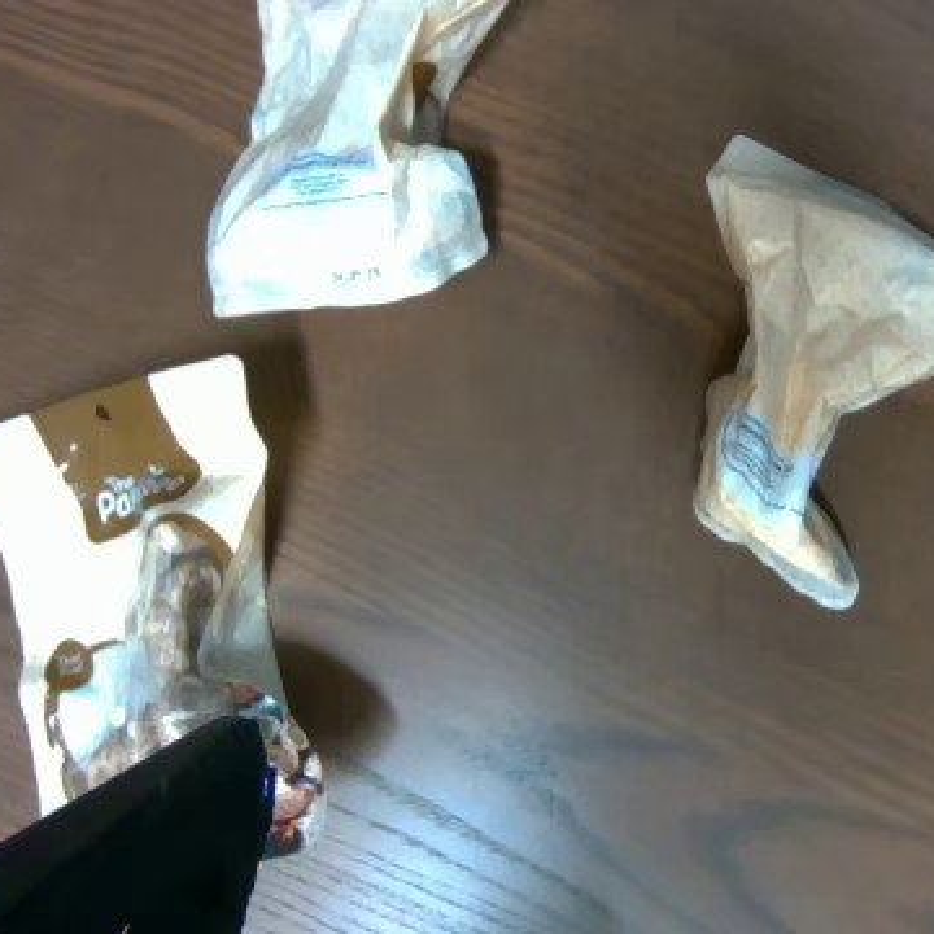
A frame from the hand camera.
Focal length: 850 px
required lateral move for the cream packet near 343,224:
left
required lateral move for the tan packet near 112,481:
left
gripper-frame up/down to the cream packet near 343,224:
0.7 centimetres up
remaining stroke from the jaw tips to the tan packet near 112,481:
26.5 centimetres
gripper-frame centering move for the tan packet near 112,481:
21.7 centimetres left, then 9.9 centimetres down
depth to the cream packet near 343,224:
36.3 centimetres
